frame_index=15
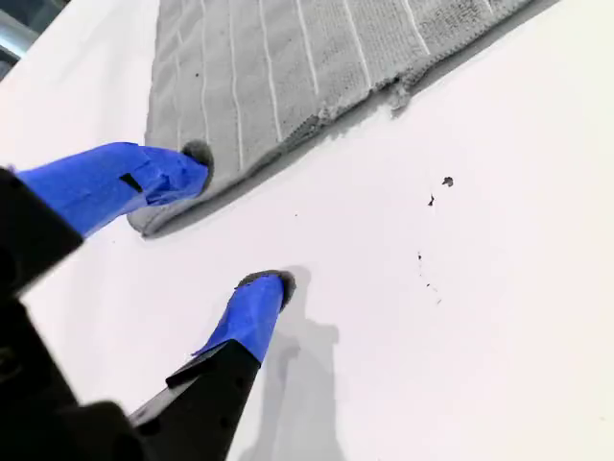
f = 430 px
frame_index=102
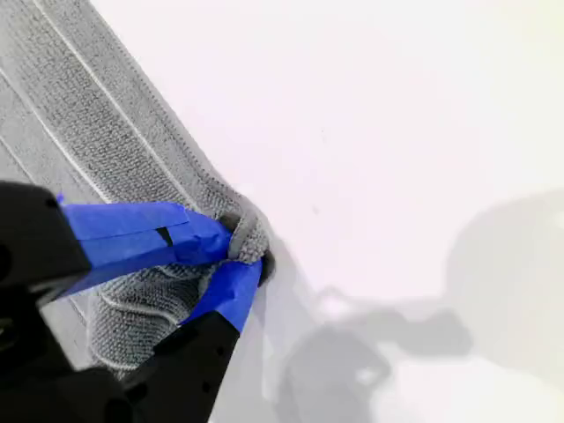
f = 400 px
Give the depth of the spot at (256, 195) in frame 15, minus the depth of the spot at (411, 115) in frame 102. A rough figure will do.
8 centimetres

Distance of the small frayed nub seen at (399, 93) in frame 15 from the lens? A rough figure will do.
17 centimetres

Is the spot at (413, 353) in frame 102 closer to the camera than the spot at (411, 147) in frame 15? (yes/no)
yes

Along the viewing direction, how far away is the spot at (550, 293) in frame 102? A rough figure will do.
12 centimetres

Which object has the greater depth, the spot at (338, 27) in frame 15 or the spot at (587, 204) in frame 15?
the spot at (338, 27) in frame 15

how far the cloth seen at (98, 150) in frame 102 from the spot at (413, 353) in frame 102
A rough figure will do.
15 centimetres

